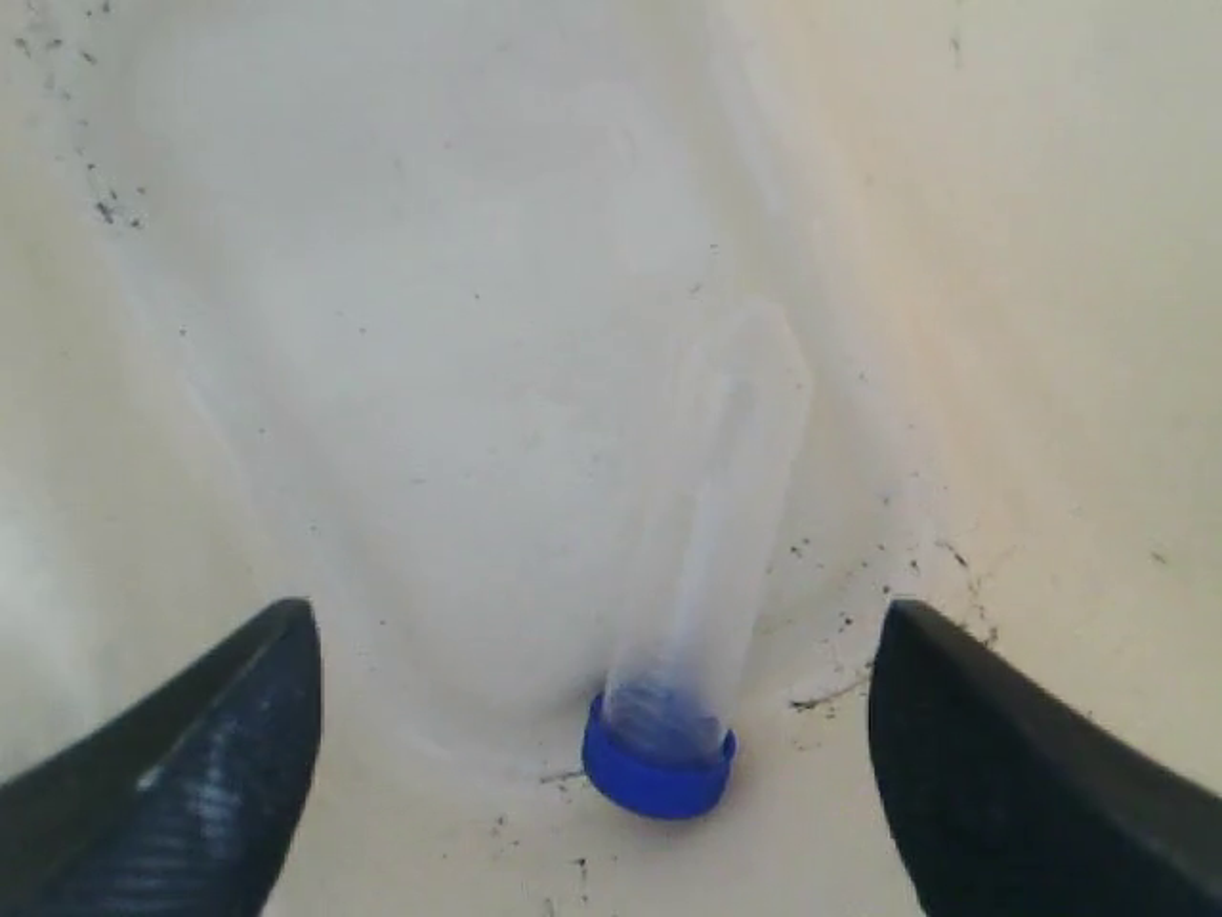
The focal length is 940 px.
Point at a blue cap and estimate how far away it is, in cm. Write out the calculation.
Location: (673, 793)
Edge pixels: (582, 743), (725, 785)
Apparent span = sqrt((725 - 582)**2 + (785 - 743)**2) = 149 px
Actual span ~ 3.3 cm
Distance = focal length * actual span / apparent span = 940 * 3.3 / 149 = 20.8 cm
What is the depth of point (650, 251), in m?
0.20
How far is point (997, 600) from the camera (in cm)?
21.9
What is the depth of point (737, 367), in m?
0.20
